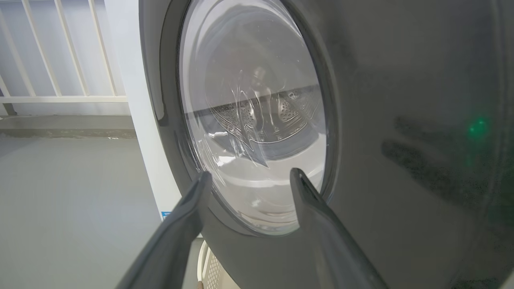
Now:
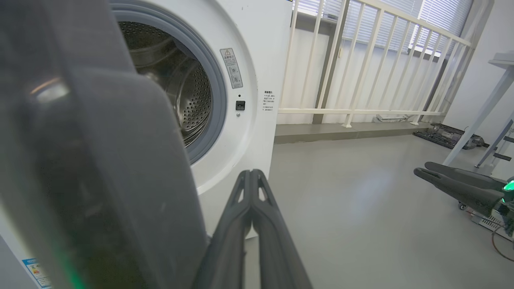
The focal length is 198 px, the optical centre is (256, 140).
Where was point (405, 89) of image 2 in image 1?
out of view
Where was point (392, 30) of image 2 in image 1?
out of view
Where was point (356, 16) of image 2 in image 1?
out of view
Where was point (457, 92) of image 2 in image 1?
out of view
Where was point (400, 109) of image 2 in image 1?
out of view
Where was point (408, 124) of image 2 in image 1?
out of view
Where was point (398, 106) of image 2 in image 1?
out of view
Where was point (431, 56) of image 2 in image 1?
out of view
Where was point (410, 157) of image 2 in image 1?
out of view
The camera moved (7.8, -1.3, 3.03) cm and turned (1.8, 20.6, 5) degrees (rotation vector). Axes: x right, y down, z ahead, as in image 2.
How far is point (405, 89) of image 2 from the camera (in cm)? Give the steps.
Same point in image 1: out of view, so can't triangulate
Estimated depth: about 163.0 cm
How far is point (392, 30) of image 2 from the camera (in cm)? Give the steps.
Same point in image 1: out of view, so can't triangulate
Estimated depth: about 132.1 cm
